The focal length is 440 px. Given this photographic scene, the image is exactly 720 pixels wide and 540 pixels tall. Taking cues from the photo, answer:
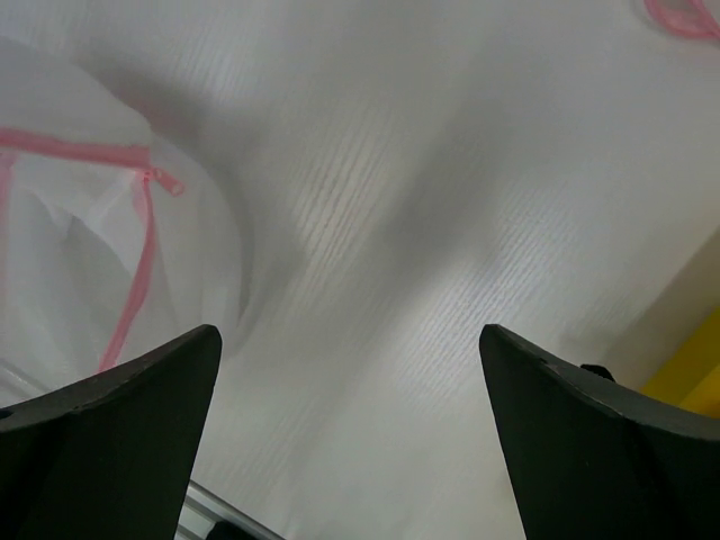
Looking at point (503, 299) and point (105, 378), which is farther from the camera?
point (503, 299)

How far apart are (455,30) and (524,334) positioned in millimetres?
170

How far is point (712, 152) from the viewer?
0.215 m

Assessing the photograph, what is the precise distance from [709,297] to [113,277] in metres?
0.363

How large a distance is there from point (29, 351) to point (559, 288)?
0.378 metres

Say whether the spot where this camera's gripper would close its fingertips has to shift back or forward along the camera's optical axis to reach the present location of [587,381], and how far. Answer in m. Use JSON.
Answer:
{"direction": "back", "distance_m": 0.053}

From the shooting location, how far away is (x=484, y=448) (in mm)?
279

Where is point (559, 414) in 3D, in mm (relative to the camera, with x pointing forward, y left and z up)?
(93, -43, -30)

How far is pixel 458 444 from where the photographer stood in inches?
11.12

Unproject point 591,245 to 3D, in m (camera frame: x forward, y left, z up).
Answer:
(0.237, -0.125, 0.015)

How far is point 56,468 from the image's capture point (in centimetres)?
6.8

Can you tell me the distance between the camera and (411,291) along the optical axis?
263 mm

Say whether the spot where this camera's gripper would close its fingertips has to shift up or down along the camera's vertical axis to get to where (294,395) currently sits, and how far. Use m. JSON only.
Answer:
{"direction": "down", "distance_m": 0.062}

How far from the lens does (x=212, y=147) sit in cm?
26.5

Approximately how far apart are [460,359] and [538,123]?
0.459 feet

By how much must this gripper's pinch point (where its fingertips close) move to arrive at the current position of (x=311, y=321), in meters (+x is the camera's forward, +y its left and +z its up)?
(0.132, 0.027, -0.010)

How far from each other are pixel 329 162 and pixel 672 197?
182mm

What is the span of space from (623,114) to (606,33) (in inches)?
1.55

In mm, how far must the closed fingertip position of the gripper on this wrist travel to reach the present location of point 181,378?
55

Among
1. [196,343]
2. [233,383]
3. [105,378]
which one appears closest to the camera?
[105,378]

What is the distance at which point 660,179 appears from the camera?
0.223 meters

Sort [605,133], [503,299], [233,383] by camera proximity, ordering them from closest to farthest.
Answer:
[605,133] < [503,299] < [233,383]

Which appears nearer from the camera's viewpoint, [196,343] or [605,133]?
[196,343]

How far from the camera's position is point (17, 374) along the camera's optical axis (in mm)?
342

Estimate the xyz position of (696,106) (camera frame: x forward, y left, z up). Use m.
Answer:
(0.212, -0.164, 0.081)

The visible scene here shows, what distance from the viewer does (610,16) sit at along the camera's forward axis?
0.209m

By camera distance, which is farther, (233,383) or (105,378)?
(233,383)
